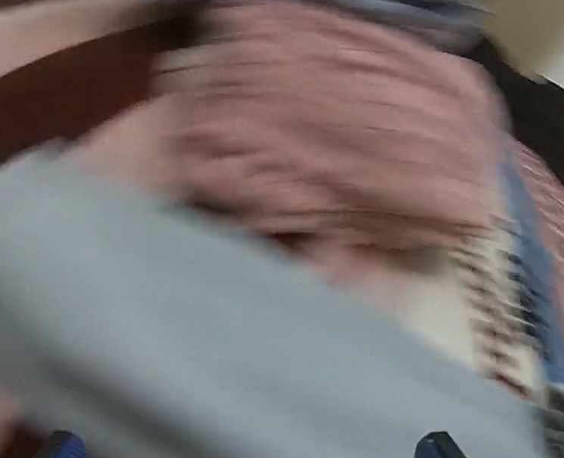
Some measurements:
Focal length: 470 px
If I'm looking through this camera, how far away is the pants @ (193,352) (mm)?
163
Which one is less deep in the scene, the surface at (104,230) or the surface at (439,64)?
surface at (104,230)
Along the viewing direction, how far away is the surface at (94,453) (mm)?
131
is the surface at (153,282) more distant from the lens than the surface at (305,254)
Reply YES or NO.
NO
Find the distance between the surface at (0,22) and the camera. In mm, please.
270
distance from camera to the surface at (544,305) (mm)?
421
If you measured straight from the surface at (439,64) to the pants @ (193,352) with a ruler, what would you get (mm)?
279
